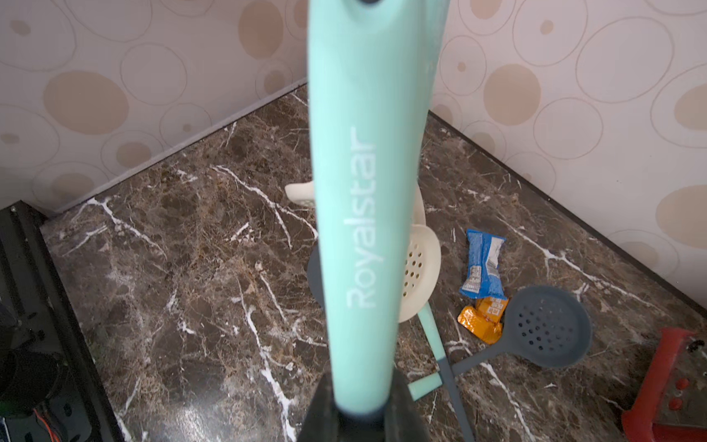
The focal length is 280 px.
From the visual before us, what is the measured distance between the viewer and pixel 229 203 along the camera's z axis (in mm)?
503

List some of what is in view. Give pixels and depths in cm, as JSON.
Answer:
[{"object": "skimmer", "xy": [366, 196], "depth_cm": 5.1}]

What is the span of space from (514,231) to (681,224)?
236 millimetres

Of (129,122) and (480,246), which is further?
(129,122)

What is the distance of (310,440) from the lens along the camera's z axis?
0.063 m

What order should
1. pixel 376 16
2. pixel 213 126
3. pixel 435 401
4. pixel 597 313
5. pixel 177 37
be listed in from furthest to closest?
pixel 213 126
pixel 177 37
pixel 597 313
pixel 435 401
pixel 376 16

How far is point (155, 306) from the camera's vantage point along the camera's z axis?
413 mm

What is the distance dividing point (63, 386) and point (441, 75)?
0.776 metres

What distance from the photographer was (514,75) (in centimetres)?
49.2

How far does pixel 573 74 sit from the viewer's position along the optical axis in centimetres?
42.8

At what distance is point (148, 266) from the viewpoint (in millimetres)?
444

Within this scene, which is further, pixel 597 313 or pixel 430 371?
pixel 597 313

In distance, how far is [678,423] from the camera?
0.290m

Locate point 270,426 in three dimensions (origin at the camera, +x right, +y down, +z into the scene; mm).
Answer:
(-103, 239, 342)

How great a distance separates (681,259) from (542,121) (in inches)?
12.06

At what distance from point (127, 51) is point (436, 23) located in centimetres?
61.6

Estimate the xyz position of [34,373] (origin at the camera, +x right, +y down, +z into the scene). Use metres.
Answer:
(-0.379, 0.170, 0.339)

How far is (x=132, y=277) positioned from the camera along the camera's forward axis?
0.435 meters
